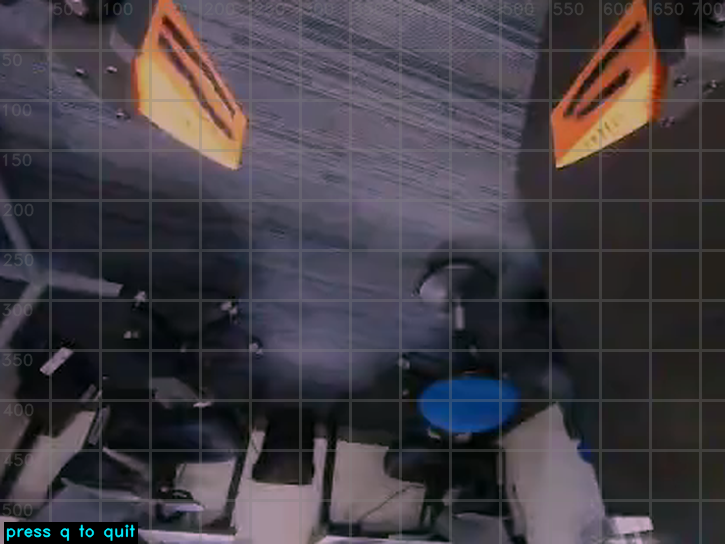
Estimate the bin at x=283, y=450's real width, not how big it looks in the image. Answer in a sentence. It measures about 0.30 m.
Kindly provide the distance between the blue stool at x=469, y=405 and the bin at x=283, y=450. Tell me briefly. About 1.66 m.
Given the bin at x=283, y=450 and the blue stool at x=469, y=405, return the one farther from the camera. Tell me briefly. Probably the bin.
